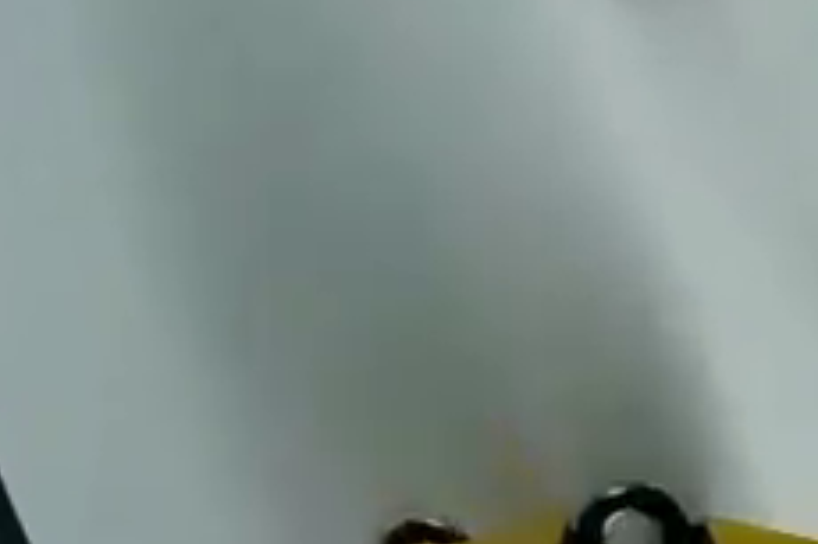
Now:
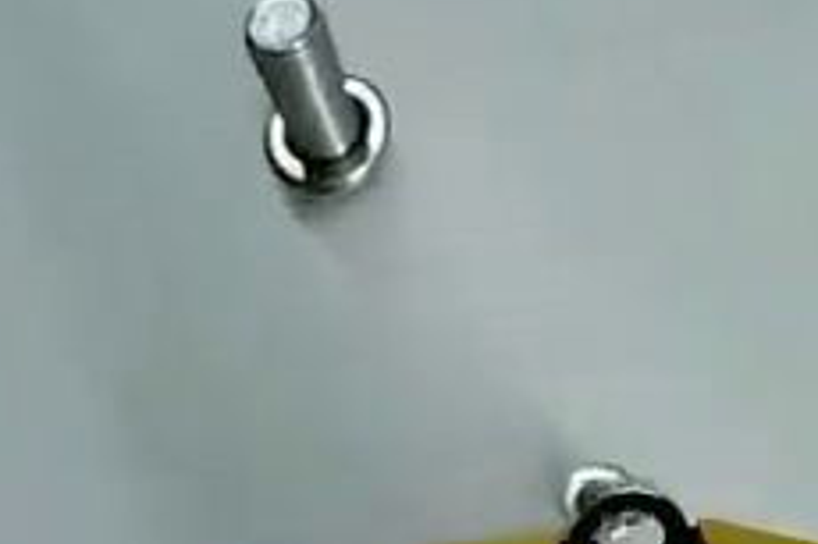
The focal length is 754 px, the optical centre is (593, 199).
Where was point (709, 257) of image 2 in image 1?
out of view
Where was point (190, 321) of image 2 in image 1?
[377, 108]
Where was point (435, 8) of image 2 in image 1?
out of view
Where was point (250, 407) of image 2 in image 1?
[461, 252]
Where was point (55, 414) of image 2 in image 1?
[144, 228]
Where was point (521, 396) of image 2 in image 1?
out of view
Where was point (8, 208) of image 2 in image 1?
out of view
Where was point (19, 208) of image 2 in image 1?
out of view
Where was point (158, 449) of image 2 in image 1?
[301, 300]
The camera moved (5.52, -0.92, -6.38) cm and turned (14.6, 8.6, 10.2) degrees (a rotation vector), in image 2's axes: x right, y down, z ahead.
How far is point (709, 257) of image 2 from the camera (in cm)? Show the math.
Match in image 1: out of view, so can't triangulate
Depth ≈ 21.5 cm
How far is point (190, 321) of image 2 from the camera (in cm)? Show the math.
Match in image 1: (377, 108)
Lens distortion: too large to triangulate
Depth ≈ 18.9 cm
